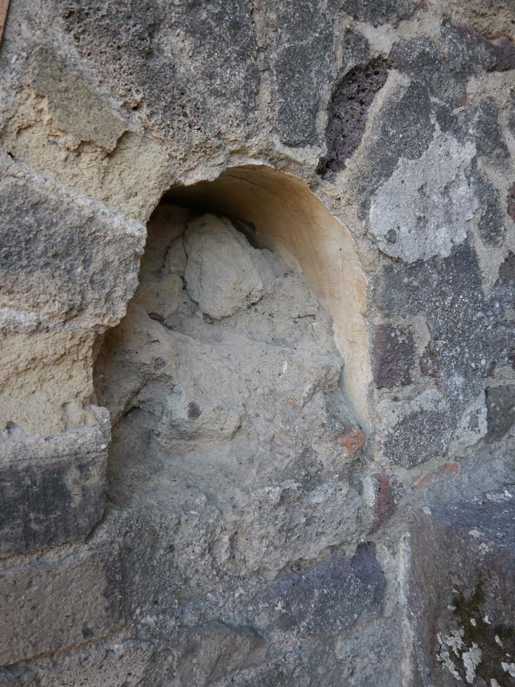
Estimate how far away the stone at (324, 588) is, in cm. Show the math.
Edge pixels: (268, 616), (384, 576)
Actual span ≈ 20.5 cm
Apparent span = √((384 - 268)² + (616 - 576)²) = 123 px
Focal length ≈ 560 px
Distance = focal length × actual span / apparent span = 560 × 20.5 / 123 = 93.3 cm
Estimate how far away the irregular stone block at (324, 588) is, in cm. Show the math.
Edge pixels: (268, 616), (384, 576)
Actual span ≈ 20.5 cm
Apparent span = √((384 - 268)² + (616 - 576)²) = 123 px
Distance = focal length × actual span / apparent span = 560 × 20.5 / 123 = 93.3 cm
